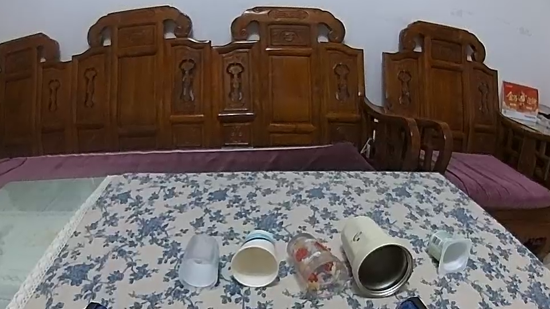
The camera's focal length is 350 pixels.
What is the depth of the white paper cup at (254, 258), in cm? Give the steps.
True span ≈ 6.6 cm
Edge pixels: (232, 258), (277, 258)
Span in pixels = 277 - 232 = 45 px
Depth = focal length * true span / span in pixels = 350 * 6.6 / 45 = 51.3 cm
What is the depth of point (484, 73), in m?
1.506
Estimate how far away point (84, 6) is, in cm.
142.4
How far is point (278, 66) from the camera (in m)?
1.530
